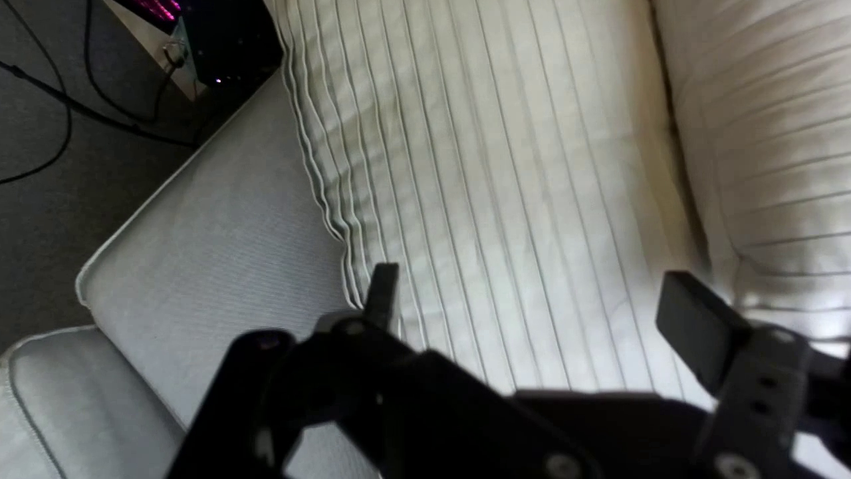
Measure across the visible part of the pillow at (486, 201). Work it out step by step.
Physical size ≈ 20.6 cm
Endpoints: (318, 201), (685, 201)
Apparent size = 685 - 318 = 367 px
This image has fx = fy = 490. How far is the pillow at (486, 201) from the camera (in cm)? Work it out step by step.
Distance = focal length · physical size / apparent size = 490 · 20.6 / 367 = 27.5 cm
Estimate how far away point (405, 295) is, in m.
0.282
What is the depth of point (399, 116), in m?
0.272
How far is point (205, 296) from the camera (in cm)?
43.8
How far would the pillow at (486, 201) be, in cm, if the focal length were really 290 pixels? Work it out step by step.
Distance = focal length · physical size / apparent size = 290 · 20.6 / 367 = 16.3 cm
